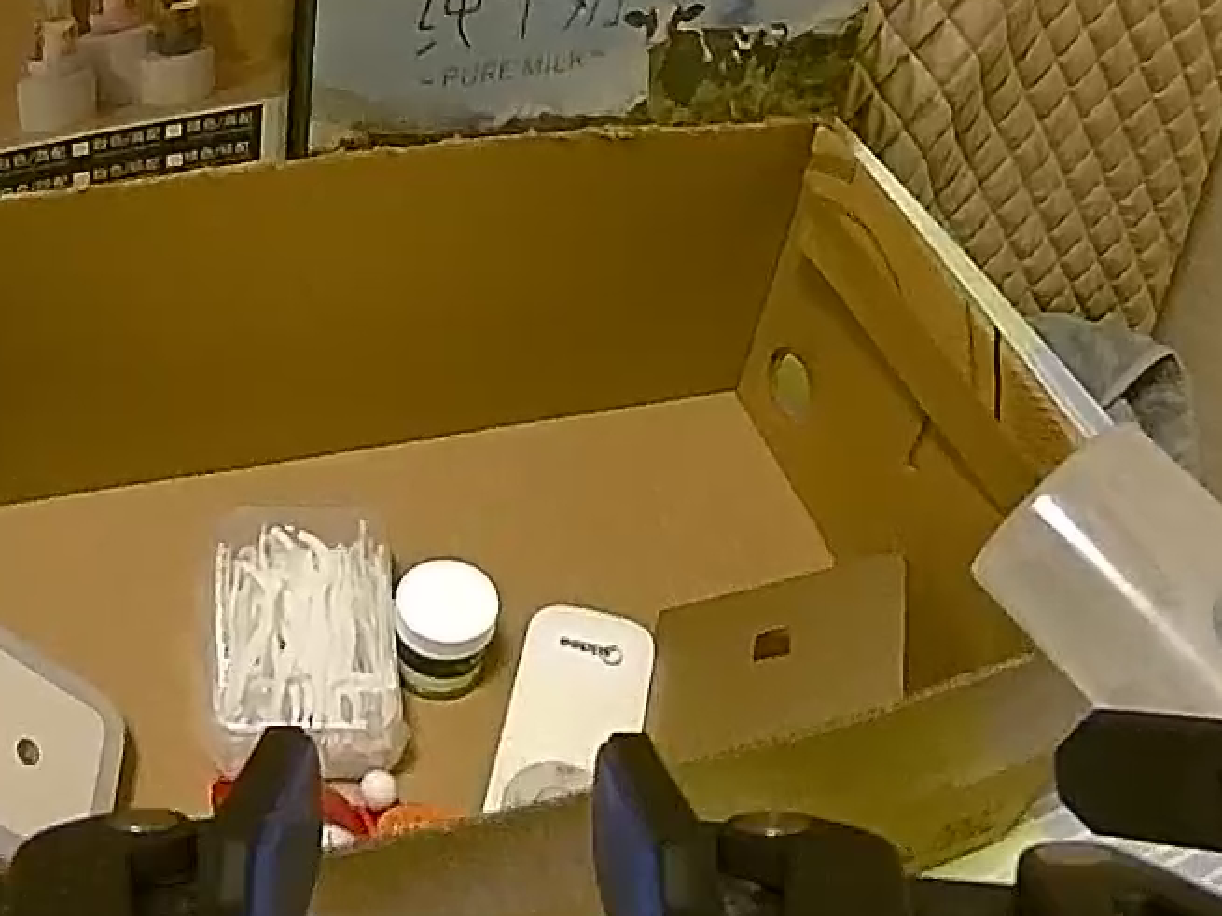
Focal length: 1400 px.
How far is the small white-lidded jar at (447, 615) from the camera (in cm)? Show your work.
Actual size: about 4.3 cm
Opposite edges: (447, 558), (447, 698)
Size in pixels = 698 - 558 = 140 px
Distance from the camera = focal length * actual size / size in pixels = 1400 * 4.3 / 140 = 43.0 cm
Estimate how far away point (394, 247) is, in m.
0.428
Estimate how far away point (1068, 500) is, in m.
0.185
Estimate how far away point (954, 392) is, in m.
0.397
